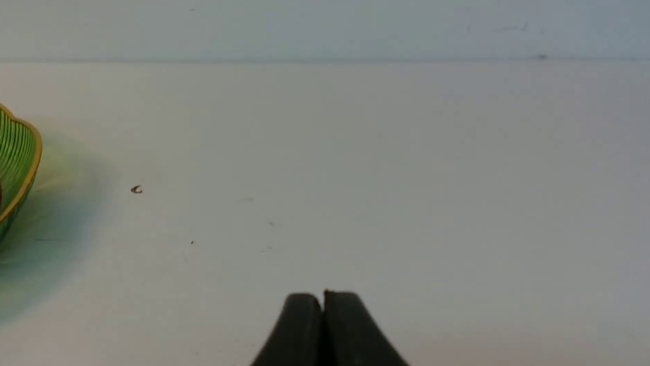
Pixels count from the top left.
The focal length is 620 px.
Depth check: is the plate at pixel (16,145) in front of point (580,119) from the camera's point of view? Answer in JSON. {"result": true}
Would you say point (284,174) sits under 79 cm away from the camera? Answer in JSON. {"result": true}
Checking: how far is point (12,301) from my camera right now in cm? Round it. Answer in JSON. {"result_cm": 33}
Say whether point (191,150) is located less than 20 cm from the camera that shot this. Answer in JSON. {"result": false}
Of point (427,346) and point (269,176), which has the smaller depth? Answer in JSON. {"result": "point (427,346)"}
